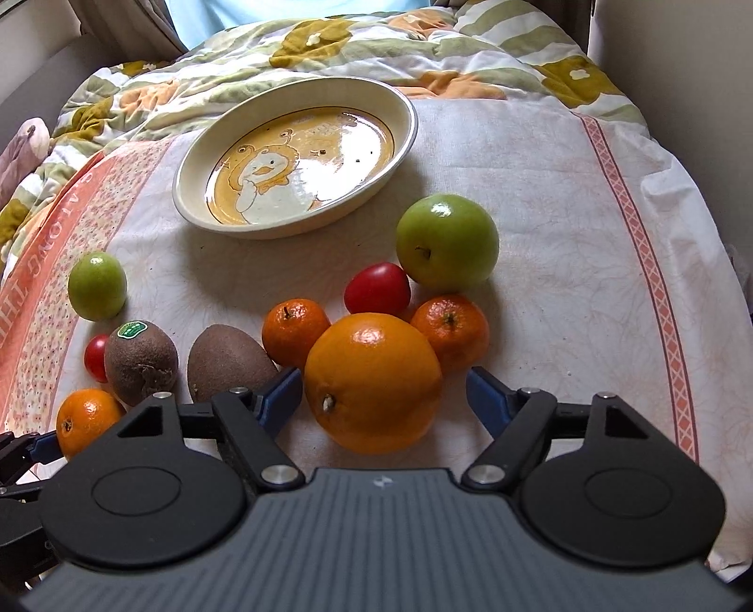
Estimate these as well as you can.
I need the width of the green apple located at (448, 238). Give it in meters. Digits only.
0.052
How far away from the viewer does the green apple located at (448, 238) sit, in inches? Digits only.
6.5
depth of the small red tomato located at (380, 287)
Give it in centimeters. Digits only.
18.0
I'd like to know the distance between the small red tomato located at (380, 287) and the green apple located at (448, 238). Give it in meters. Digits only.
0.043
